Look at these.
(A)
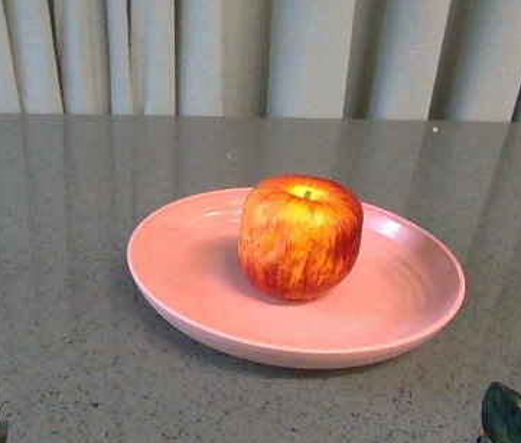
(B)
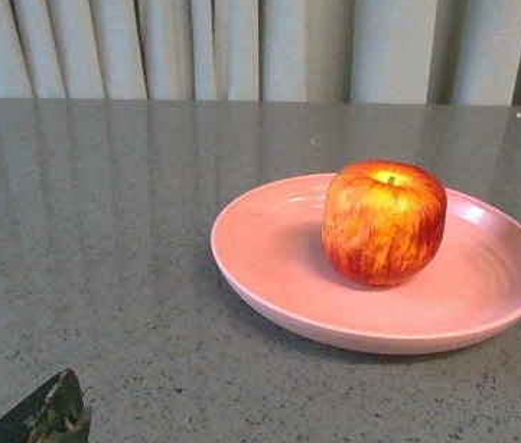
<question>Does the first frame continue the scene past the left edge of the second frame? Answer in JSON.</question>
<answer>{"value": "no"}</answer>
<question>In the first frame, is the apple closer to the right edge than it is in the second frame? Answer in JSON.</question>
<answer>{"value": "no"}</answer>
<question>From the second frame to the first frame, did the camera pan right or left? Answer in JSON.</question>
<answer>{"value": "right"}</answer>
